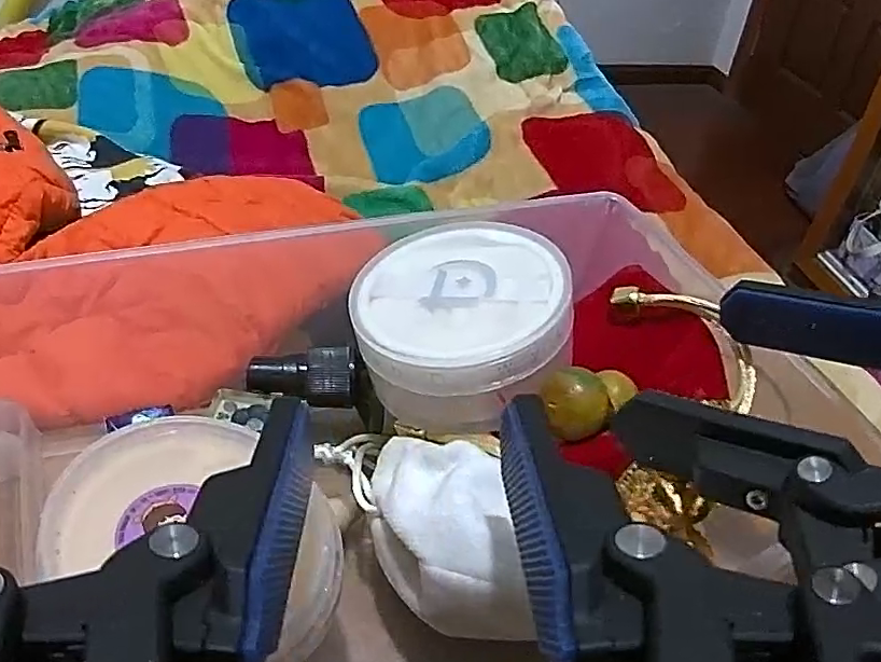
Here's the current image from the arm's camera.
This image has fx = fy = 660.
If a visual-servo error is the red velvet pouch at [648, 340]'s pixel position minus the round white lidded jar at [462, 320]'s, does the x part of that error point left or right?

right

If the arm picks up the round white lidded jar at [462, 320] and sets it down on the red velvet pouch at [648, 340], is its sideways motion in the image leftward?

no

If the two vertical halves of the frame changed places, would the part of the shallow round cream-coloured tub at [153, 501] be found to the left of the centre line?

no

